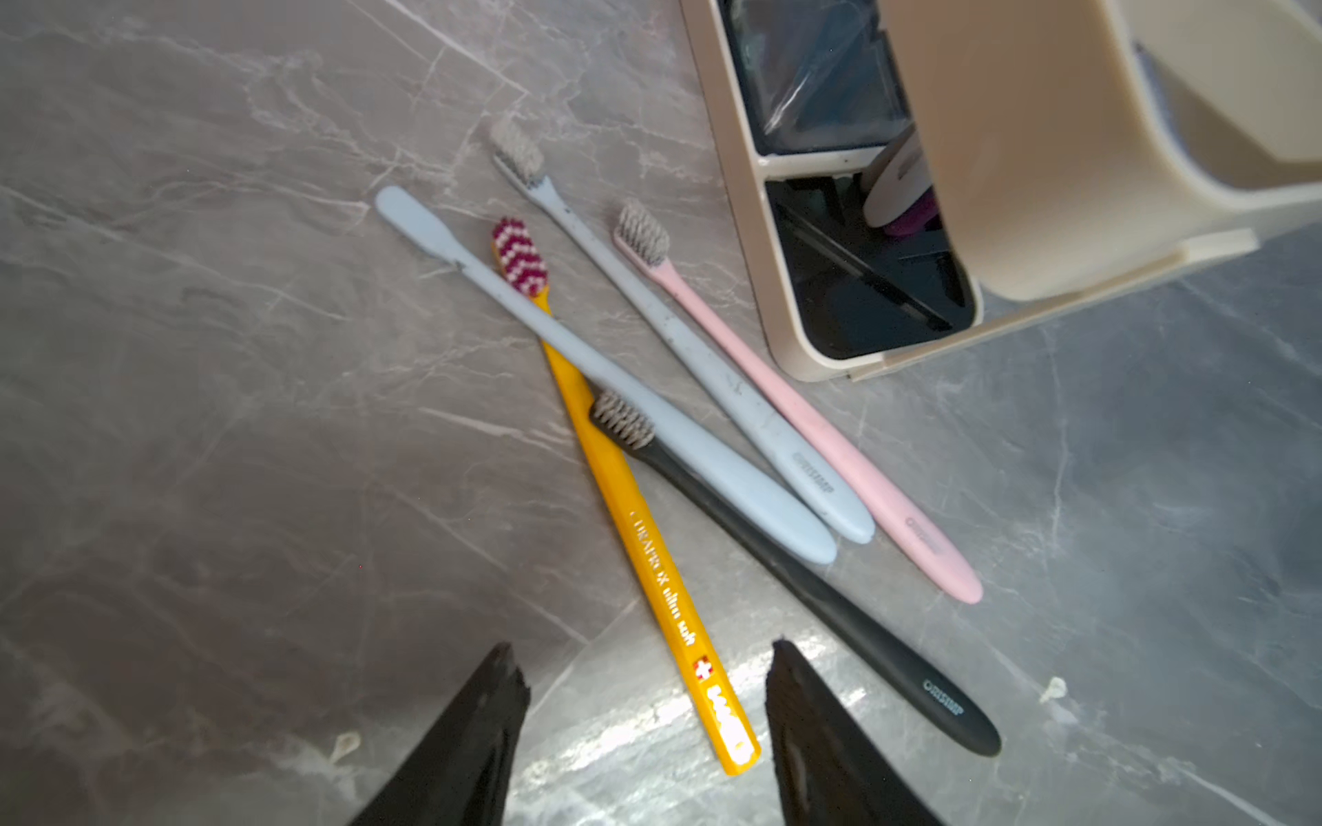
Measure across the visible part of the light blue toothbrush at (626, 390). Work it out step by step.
Physical size ~ 18.3 cm
Edge pixels: (380, 191), (834, 558)
Size in pixels = sqrt((834 - 380)**2 + (558 - 191)**2) = 584 px
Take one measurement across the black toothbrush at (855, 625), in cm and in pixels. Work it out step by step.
Physical size ~ 18.3 cm
Edge pixels: (597, 396), (998, 752)
Size in pixels = sqrt((998 - 597)**2 + (752 - 396)**2) = 536 px
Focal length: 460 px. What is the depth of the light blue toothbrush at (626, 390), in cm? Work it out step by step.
Distance = focal length * physical size / size in pixels = 460 * 18.3 / 584 = 14.4 cm
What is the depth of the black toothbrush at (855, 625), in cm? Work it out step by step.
Distance = focal length * physical size / size in pixels = 460 * 18.3 / 536 = 15.7 cm
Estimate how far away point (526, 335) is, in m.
0.16
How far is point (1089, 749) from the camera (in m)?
0.18
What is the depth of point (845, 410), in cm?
17.8
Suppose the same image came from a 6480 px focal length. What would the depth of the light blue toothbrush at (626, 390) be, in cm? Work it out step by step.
Distance = focal length * physical size / size in pixels = 6480 * 18.3 / 584 = 203.1 cm
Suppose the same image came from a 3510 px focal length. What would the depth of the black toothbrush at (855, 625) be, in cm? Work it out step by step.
Distance = focal length * physical size / size in pixels = 3510 * 18.3 / 536 = 119.8 cm
